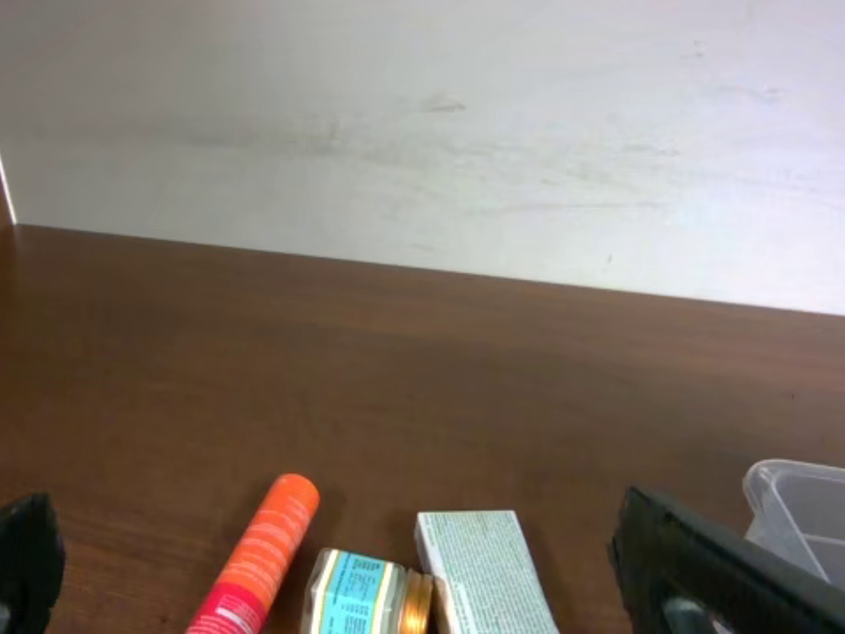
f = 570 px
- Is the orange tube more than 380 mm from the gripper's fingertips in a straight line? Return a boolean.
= False
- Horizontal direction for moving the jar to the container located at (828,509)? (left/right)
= right
